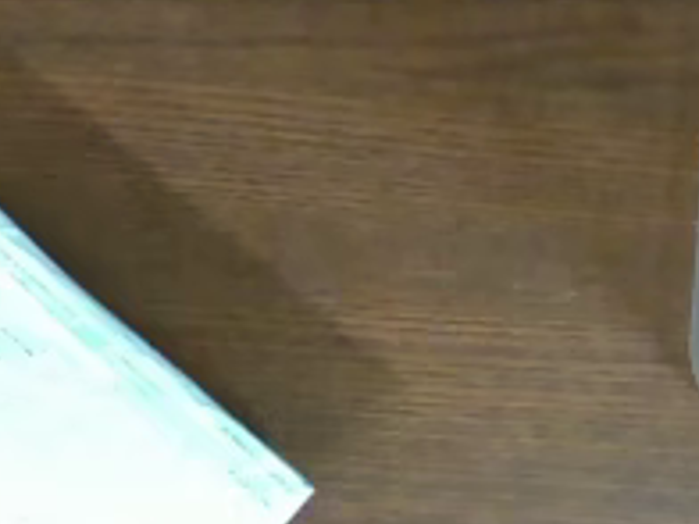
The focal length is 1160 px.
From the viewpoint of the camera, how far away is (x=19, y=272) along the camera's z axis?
0.219 m

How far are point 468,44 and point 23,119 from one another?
0.335 ft

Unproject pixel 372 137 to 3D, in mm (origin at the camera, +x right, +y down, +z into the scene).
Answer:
(5, -28, 262)

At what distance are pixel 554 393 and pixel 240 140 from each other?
0.298 feet

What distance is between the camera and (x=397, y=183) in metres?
0.263

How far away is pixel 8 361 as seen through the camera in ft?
0.715

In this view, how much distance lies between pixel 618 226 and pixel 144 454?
12.1 centimetres

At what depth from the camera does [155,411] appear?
223mm

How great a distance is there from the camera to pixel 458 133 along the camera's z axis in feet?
0.873

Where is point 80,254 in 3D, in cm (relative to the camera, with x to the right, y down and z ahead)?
(-5.9, -0.2, 25.0)

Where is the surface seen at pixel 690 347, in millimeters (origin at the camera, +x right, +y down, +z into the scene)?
(77, 19, 275)

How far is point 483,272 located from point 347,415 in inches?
1.75

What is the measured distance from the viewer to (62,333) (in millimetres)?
220

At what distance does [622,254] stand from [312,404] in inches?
3.11

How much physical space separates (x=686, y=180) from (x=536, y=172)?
1.41 inches

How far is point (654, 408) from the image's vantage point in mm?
274

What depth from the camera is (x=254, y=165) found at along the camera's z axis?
0.257 m

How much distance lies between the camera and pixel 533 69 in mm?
269
